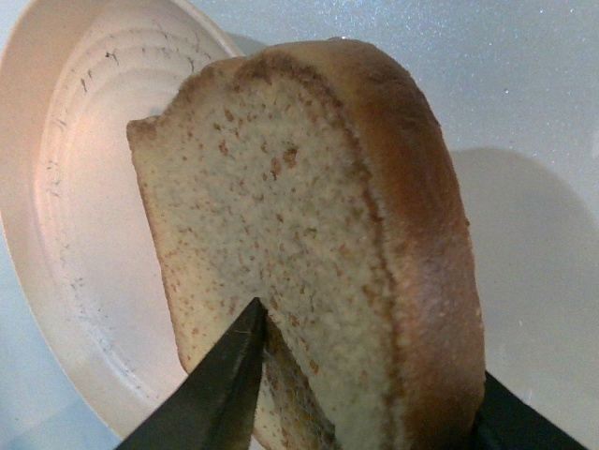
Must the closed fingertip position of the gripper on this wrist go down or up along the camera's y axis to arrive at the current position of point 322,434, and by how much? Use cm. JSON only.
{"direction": "down", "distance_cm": 2.2}

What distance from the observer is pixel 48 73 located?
0.188 m

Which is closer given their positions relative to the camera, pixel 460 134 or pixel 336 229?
pixel 336 229

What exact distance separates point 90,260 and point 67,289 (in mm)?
29

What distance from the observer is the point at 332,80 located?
0.063 meters

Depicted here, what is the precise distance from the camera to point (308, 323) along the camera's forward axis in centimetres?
7.9

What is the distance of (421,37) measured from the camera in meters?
0.119

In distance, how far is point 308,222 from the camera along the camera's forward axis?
7.3cm

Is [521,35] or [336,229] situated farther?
[521,35]

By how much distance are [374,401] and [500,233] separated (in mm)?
81

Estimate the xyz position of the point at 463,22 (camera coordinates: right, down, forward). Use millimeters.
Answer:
(50, -63, 112)

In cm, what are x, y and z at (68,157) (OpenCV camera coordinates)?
(-13.4, -4.1, 21.4)

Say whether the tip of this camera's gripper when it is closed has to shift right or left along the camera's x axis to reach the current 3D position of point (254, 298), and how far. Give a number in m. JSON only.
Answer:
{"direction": "left", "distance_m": 0.020}

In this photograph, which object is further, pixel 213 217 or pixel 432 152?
pixel 213 217

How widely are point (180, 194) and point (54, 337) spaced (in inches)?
6.88

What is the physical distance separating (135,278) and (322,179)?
0.181 metres

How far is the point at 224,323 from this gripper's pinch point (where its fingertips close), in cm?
3.6

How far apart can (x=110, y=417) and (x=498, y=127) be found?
0.804 feet

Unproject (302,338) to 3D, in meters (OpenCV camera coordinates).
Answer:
(0.001, 0.024, 0.082)

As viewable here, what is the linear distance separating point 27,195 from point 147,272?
9.2 cm

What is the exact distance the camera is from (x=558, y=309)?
0.114m

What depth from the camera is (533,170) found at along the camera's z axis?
0.110 metres

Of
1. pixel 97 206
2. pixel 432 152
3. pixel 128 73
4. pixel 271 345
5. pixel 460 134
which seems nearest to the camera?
pixel 432 152

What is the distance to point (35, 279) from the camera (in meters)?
0.231

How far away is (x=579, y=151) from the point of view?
0.104 meters

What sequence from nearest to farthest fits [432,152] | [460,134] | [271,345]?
1. [432,152]
2. [271,345]
3. [460,134]

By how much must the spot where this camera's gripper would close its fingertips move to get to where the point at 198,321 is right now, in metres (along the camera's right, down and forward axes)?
(-0.044, 0.011, 0.034)
